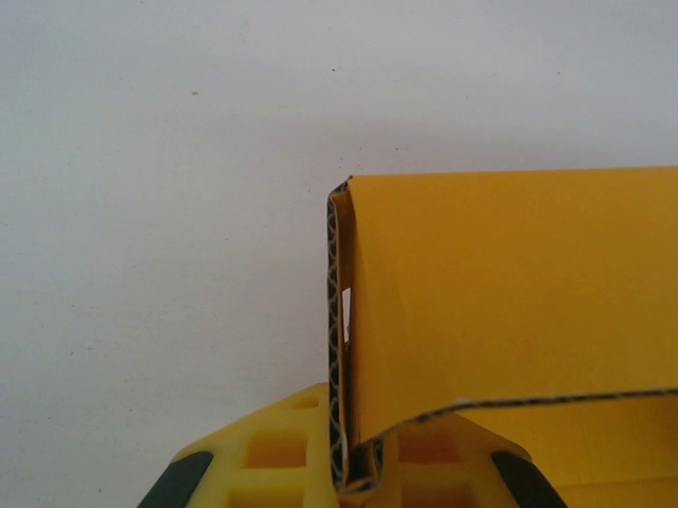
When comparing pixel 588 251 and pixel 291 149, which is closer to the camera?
pixel 588 251

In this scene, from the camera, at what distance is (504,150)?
0.845 ft

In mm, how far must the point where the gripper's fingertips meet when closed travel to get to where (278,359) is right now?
95

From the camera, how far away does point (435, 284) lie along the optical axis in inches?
2.70

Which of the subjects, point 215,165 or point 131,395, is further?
point 215,165

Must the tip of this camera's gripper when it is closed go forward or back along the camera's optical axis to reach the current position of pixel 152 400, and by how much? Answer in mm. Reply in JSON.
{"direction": "forward", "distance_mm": 74}

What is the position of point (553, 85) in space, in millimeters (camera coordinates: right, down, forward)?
(154, -119, 291)

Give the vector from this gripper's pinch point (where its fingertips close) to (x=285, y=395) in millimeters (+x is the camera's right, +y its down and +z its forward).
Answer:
(-23, 26, 85)

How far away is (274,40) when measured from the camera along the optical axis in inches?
10.13

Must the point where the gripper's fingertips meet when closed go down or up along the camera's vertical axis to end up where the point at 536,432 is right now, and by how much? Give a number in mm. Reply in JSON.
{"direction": "down", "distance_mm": 27}

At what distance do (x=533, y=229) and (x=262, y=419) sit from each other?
6.0 cm

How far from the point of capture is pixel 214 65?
9.49 inches

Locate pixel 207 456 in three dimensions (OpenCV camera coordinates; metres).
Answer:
(-0.019, 0.031, 0.062)

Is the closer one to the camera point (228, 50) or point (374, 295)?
point (374, 295)

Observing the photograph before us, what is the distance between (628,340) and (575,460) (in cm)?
11.0

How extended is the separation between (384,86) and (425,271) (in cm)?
21.8

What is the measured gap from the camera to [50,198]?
7.57 inches

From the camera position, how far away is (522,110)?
27.5 centimetres

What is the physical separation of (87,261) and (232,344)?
0.07 metres

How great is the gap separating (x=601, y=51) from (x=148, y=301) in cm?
36.3

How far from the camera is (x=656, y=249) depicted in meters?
0.07

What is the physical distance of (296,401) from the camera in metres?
0.08

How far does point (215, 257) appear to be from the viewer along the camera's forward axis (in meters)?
0.20

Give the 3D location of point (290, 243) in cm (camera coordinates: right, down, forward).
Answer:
(-2.2, -0.5, 20.6)

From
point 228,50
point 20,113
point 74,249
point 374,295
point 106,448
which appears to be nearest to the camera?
point 374,295

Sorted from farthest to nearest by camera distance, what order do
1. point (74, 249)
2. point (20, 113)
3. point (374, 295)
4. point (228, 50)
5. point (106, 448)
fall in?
point (228, 50) > point (20, 113) > point (74, 249) > point (106, 448) > point (374, 295)

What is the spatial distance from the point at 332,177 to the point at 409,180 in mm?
144
